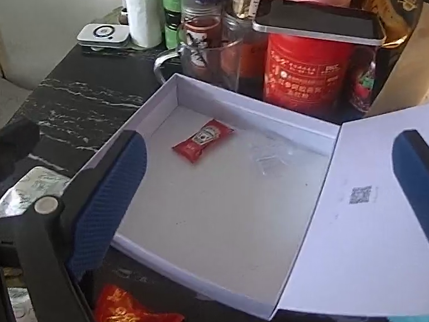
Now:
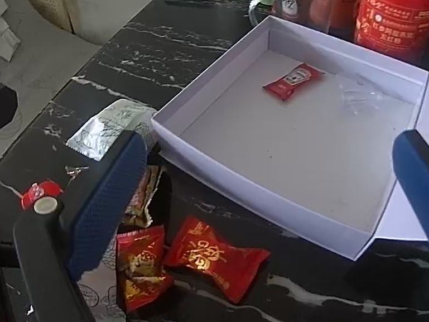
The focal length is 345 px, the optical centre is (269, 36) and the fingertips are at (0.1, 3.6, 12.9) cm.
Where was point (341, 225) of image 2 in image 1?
[244, 297]
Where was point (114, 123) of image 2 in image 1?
[29, 195]
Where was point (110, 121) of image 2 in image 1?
[26, 193]
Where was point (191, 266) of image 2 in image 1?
out of view
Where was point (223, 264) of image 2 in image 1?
out of view
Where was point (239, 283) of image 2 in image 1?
out of view
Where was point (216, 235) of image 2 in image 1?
[133, 302]
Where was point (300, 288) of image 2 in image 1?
out of view
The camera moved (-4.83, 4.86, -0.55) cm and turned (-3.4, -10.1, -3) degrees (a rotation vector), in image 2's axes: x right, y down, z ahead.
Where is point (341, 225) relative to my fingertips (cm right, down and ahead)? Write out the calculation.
Match in image 1: (244, 297)
Lens distortion: too large to triangulate
Depth by eye ≈ 24.1 cm
Right of the camera ≈ 5.7 cm
Down from the camera ≈ 15.1 cm
Offset = (right, down, depth) - fingertips = (5.7, 15.1, 24.1) - (0.1, 3.6, 12.9) = (5.6, 11.5, 11.2) cm
Between the fingers? no
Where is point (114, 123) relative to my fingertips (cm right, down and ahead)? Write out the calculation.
Match in image 1: (29, 195)
Lens distortion: too large to triangulate
Depth by eye ≈ 32.4 cm
Right of the camera ≈ -16.0 cm
Down from the camera ≈ 8.9 cm
Offset = (right, down, depth) - fingertips = (-16.0, 8.9, 32.4) - (0.1, 3.6, 12.9) = (-16.1, 5.3, 19.5) cm
Between the fingers? no
